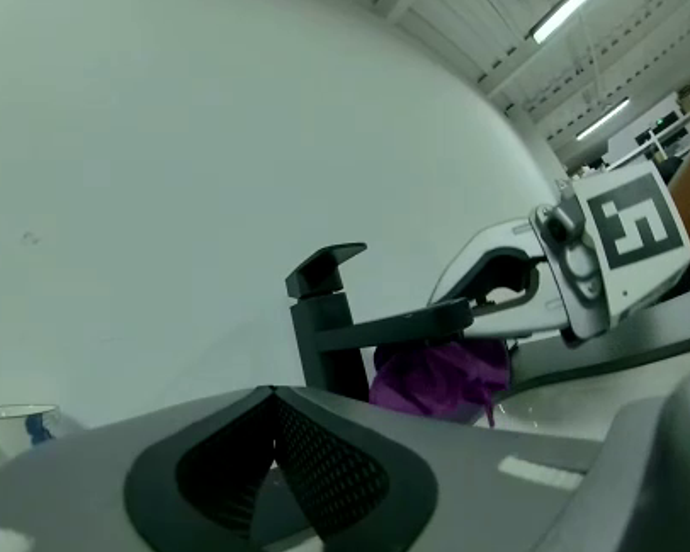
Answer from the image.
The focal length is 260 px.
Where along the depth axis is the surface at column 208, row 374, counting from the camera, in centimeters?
Maybe 20.7cm.
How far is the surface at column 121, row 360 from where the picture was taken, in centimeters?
Approximately 16.1cm.
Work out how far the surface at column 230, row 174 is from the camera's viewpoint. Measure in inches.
Roughly 11.2in.
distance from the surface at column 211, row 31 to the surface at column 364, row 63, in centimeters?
That's roughly 51.2cm.
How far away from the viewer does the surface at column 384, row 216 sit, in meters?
The surface at column 384, row 216 sits about 0.435m away.
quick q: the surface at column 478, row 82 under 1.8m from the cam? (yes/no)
no
